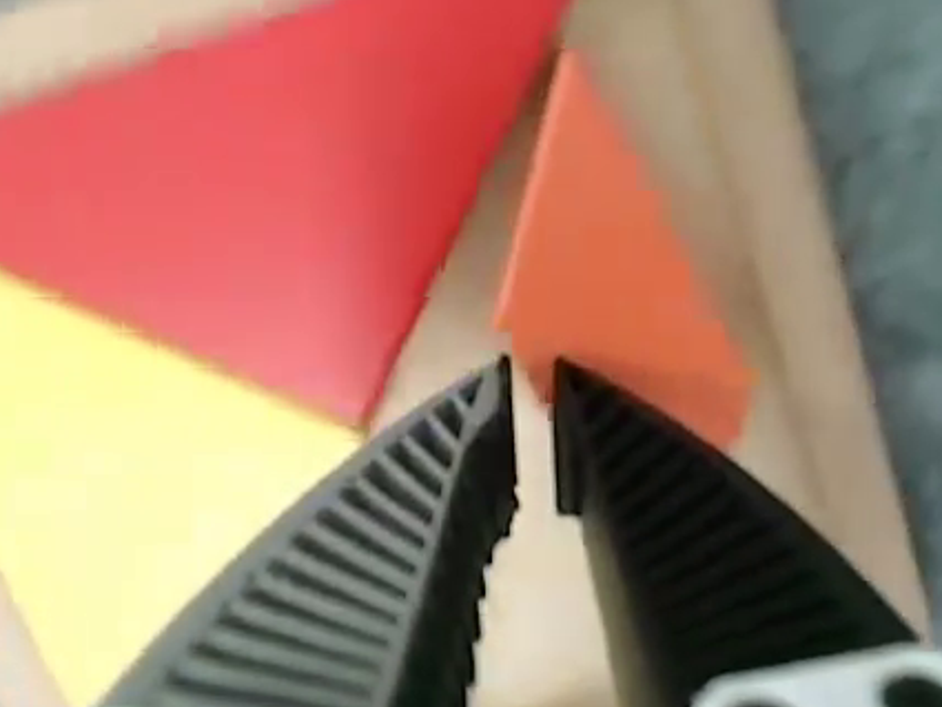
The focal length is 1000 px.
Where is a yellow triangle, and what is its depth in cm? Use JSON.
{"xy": [111, 473], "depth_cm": 12.3}
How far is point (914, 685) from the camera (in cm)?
7.4
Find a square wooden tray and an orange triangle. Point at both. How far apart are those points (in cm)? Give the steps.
Square wooden tray: at (734, 63), depth ≈ 11.8 cm
Orange triangle: at (615, 273), depth ≈ 12.3 cm
Difference across the image ≈ 2.9 cm
Depth difference = 12.3 - 11.8 = 0.5 cm
Straight-line distance = sqrt(difference across the image^2 + depth difference^2) = sqrt(2.9^2 + 0.5^2) = 2.9 cm
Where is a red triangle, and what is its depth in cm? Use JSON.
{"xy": [267, 185], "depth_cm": 11.6}
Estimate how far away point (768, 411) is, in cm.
13.1
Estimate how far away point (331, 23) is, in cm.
11.2
